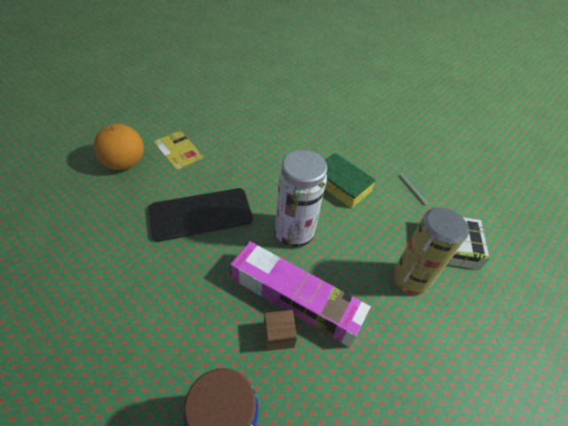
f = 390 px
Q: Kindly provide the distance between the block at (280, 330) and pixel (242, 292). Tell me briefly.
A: approx 3.5 inches
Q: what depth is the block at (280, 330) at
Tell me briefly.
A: Around 18.0 inches.
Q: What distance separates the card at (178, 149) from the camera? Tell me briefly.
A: 27.1 inches.
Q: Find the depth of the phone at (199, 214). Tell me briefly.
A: Roughly 23.3 inches from the viewpoint.
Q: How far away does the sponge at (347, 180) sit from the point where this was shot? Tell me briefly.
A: About 24.7 inches from the camera.
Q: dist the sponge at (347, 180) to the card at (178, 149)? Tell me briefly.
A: approx 11.9 inches
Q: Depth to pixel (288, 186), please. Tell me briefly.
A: 18.8 inches.
